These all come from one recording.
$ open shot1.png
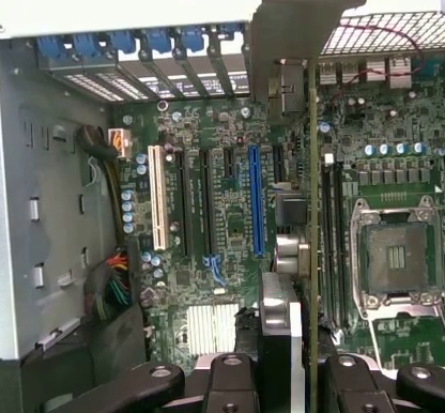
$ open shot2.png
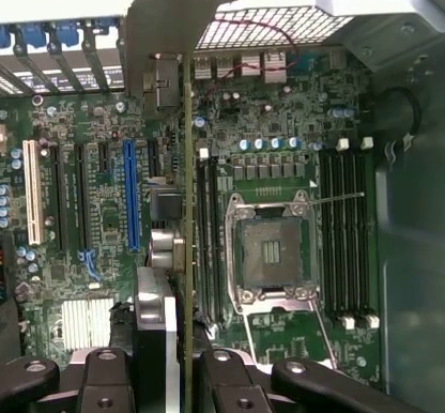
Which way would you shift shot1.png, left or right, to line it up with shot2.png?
left
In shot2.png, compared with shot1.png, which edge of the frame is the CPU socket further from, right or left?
right
